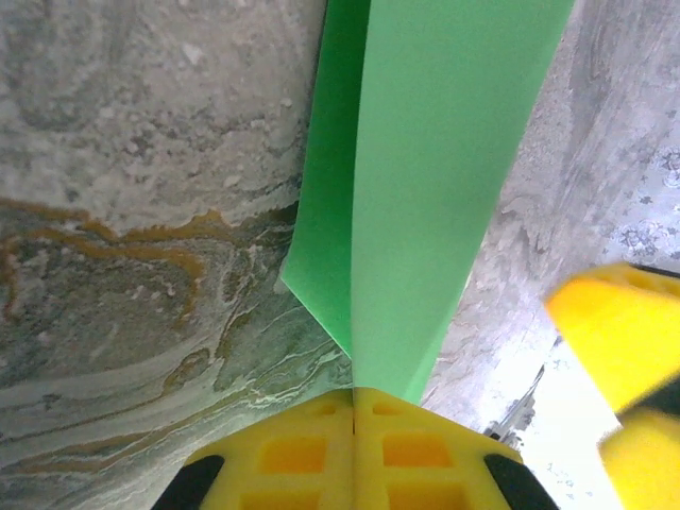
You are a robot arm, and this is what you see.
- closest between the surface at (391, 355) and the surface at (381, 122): the surface at (381, 122)
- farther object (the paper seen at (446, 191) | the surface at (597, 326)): the surface at (597, 326)
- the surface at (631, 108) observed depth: 281 millimeters
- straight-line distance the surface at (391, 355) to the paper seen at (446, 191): 52 millimeters
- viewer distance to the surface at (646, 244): 576 millimeters
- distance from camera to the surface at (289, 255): 84 millimeters
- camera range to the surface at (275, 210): 76 millimeters
